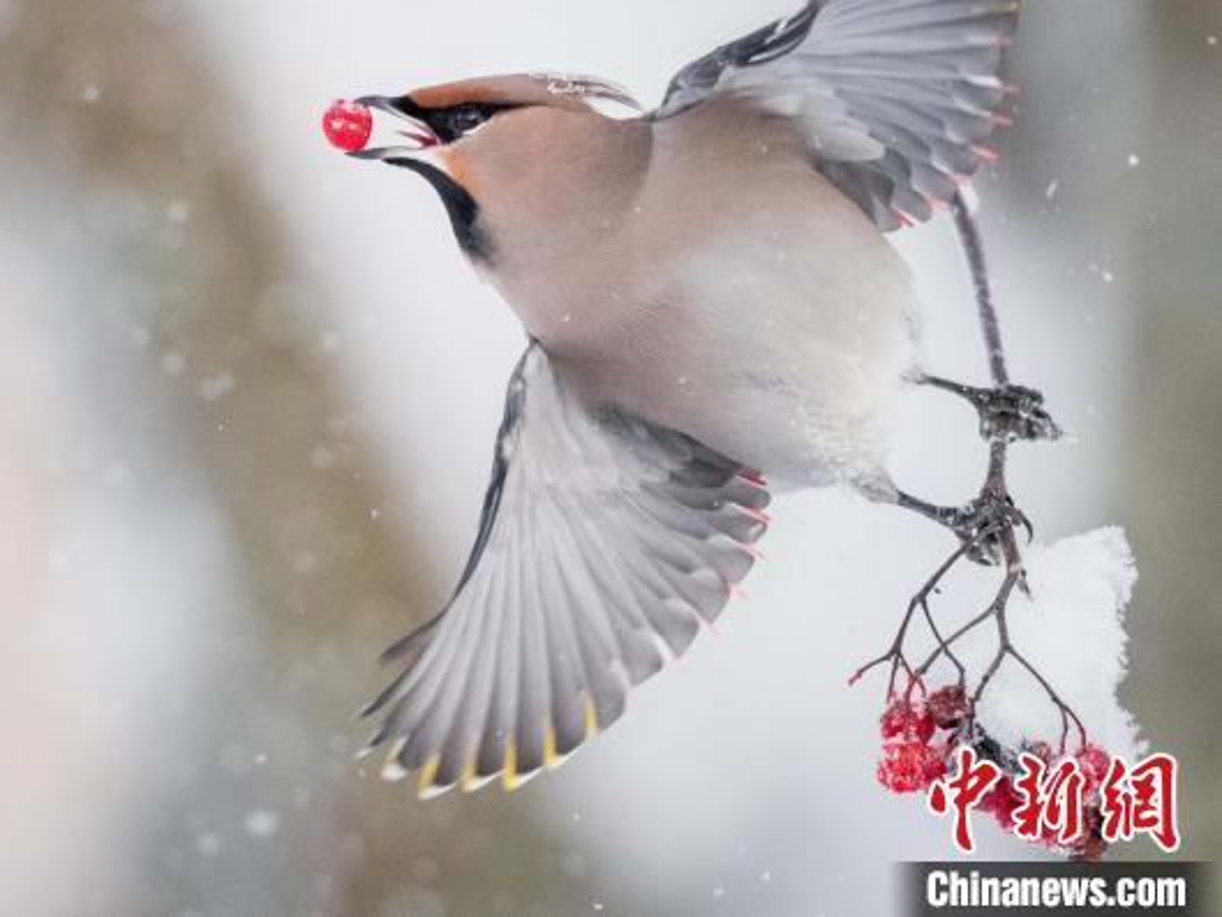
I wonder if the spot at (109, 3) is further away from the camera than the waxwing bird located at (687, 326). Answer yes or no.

yes

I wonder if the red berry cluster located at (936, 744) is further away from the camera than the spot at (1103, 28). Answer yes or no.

no

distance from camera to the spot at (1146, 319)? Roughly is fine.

about 57 centimeters

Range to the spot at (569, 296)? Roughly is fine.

about 50 centimeters

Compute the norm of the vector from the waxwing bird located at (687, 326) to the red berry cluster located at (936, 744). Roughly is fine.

about 9 centimeters

